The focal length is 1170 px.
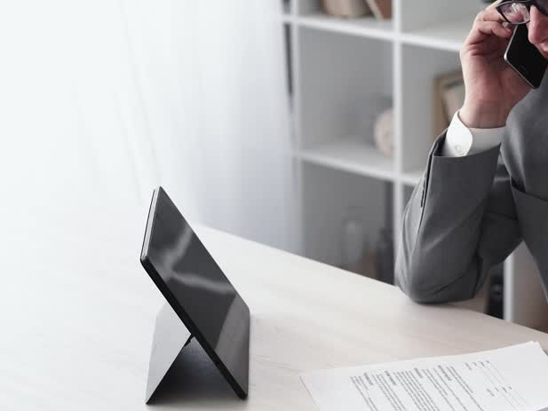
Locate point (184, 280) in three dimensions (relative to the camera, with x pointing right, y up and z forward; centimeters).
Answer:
(-12, -10, 159)

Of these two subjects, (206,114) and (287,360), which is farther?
(206,114)

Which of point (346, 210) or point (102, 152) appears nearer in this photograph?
point (102, 152)

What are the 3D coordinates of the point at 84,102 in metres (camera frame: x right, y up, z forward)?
(-0.50, 0.27, 3.15)

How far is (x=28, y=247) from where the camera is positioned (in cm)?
211

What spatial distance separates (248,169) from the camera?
142 inches

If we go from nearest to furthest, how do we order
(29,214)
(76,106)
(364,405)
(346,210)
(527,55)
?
(364,405) → (527,55) → (29,214) → (76,106) → (346,210)

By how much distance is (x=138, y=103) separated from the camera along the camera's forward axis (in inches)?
128

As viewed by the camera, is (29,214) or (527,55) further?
(29,214)

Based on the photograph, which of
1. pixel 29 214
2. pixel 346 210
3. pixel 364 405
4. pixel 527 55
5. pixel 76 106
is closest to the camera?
pixel 364 405

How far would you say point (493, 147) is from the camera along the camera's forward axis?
1.82 meters

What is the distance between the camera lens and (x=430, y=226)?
182 cm

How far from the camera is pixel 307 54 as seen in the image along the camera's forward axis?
3593mm

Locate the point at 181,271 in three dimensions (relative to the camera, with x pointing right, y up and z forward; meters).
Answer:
(-0.12, -0.09, 1.60)

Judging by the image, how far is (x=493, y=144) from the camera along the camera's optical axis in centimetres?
184

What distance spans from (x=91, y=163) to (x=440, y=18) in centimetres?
107

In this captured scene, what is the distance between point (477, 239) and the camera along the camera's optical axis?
1870 mm

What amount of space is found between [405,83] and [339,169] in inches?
24.2

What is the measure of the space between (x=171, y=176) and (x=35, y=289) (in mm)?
1510

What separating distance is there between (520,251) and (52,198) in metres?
1.24

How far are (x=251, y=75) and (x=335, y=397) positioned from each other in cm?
215

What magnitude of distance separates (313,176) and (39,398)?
2286 millimetres

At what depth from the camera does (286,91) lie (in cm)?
366
